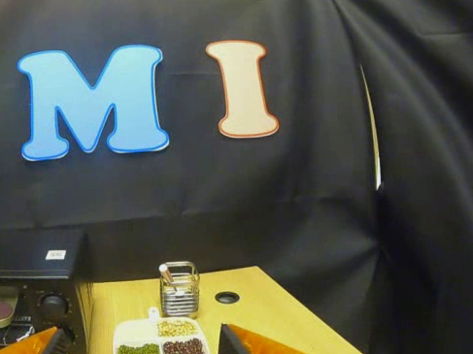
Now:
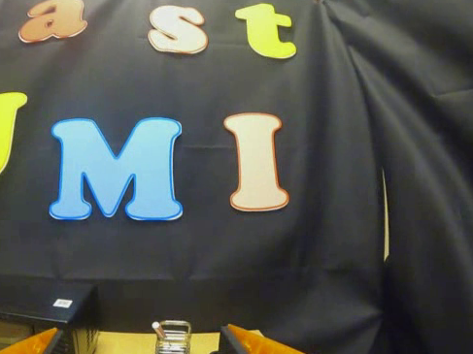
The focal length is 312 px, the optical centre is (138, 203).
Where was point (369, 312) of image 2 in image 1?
[366, 244]
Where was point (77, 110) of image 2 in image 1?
[45, 43]
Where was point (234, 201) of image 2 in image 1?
[223, 127]
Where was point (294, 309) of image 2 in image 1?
[291, 242]
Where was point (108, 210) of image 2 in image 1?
[87, 146]
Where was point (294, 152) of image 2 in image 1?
[280, 80]
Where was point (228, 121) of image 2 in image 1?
[211, 48]
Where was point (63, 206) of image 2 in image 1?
[37, 145]
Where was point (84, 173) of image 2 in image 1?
[57, 107]
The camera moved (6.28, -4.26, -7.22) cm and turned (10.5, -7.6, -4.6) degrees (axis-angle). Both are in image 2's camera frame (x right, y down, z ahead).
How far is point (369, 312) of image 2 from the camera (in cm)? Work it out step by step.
In image 1: (366, 244)
Lens distortion: too large to triangulate
Depth ≈ 65.7 cm
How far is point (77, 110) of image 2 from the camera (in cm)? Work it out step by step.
In image 1: (45, 43)
Lens distortion: too large to triangulate
Depth ≈ 82.7 cm
